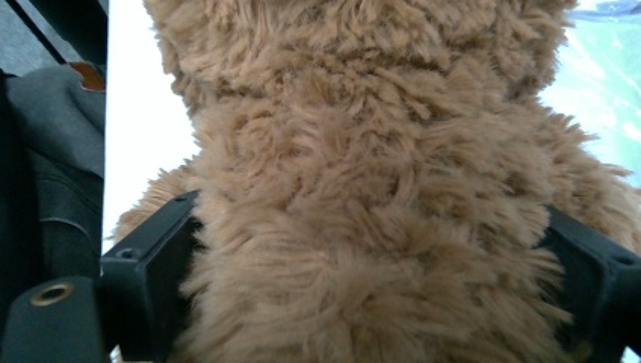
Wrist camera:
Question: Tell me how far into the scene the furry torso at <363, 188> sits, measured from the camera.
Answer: ~72 millimetres

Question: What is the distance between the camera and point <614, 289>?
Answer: ~60 millimetres

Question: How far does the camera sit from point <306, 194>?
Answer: ~73 millimetres

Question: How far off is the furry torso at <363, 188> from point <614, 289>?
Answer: ~50 millimetres

